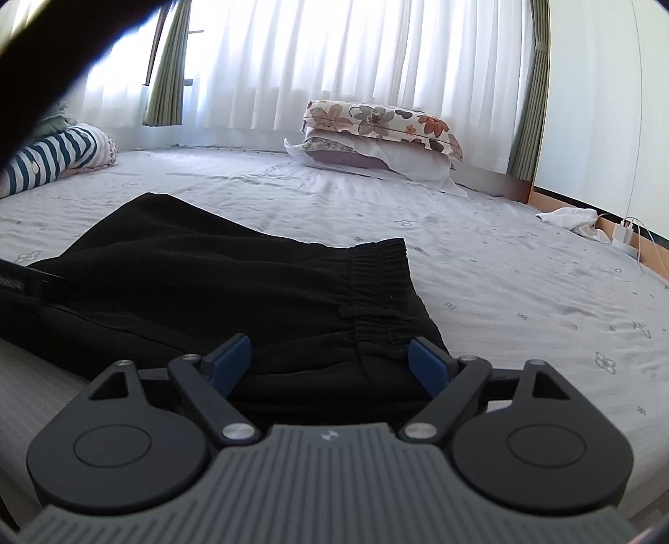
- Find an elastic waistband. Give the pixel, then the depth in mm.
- <383, 280>, 242 millimetres
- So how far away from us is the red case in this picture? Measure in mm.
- I don't see a red case.
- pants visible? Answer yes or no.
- yes
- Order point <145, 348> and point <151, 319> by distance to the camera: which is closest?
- Point <145, 348> is closer to the camera.
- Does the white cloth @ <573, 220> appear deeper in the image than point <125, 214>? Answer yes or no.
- yes
